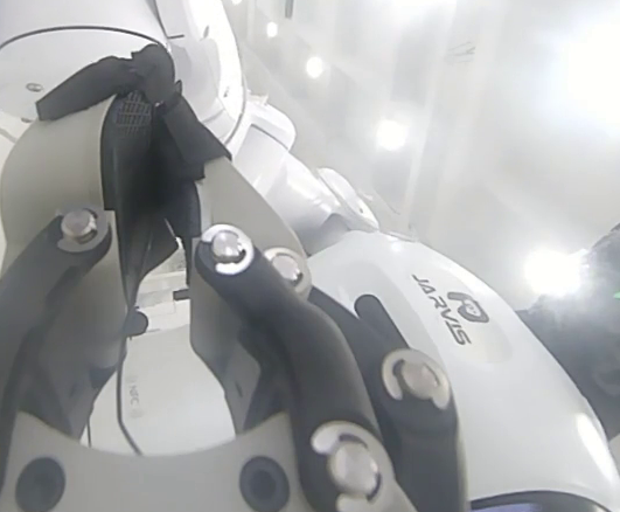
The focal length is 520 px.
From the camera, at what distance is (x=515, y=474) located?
488 millimetres

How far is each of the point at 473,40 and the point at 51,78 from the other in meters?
4.954

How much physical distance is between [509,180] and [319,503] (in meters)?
4.981

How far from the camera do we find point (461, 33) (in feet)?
15.140

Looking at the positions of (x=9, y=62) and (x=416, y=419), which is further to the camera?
(x=9, y=62)

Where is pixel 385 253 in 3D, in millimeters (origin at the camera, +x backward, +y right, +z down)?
(-585, 70, -11)

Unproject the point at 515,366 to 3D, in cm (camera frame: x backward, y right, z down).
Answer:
(-53.3, 15.7, 7.8)

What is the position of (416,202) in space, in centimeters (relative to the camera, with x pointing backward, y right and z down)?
(-551.5, 96.3, -57.9)

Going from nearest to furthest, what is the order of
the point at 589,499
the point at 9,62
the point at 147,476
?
the point at 147,476, the point at 9,62, the point at 589,499

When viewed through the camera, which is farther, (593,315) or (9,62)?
(593,315)

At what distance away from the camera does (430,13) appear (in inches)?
187.36

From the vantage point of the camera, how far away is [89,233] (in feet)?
0.284

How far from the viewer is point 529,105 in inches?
174.29

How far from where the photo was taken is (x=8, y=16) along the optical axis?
0.160 m

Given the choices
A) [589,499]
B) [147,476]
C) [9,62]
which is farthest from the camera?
[589,499]

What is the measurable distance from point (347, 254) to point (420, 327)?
10.7cm

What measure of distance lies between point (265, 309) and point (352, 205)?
606 mm

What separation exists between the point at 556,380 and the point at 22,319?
549 millimetres

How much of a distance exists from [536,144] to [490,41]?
0.878 meters

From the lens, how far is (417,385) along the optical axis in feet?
0.285

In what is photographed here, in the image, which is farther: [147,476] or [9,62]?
[9,62]

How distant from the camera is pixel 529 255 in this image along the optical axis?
483.5 centimetres

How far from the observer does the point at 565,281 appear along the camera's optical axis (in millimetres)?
669
